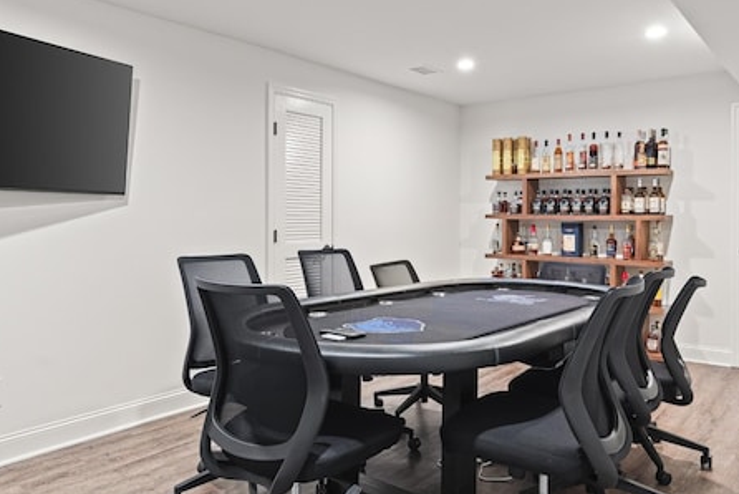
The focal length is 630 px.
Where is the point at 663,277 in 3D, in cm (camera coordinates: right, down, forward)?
(123, 13, 267)

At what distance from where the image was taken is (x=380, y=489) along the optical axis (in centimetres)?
272

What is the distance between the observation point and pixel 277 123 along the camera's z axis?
461cm

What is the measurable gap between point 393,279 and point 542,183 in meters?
2.68

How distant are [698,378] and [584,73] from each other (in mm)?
2564

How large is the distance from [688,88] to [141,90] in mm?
4366

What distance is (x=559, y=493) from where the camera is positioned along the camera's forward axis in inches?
113

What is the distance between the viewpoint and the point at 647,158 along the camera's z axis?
540 cm

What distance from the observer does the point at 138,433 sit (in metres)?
3.62

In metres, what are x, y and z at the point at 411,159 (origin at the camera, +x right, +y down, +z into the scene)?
(0.40, -0.83, 5.98)

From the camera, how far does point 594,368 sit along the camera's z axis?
1.95 meters

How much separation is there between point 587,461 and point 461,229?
489 centimetres

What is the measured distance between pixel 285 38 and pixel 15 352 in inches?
99.4

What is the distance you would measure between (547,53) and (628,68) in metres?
0.88

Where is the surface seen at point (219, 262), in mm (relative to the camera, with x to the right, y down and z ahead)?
(-764, 79, 3228)

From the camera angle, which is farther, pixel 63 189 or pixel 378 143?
pixel 378 143

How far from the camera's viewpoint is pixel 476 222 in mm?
6579

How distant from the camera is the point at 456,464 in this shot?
7.55 ft

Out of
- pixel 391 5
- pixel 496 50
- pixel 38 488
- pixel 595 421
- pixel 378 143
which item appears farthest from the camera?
pixel 378 143

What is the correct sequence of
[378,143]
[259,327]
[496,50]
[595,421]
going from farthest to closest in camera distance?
1. [378,143]
2. [496,50]
3. [259,327]
4. [595,421]

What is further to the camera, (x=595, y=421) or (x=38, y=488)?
(x=38, y=488)

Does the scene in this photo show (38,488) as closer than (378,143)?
Yes

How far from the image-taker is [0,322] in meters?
3.16
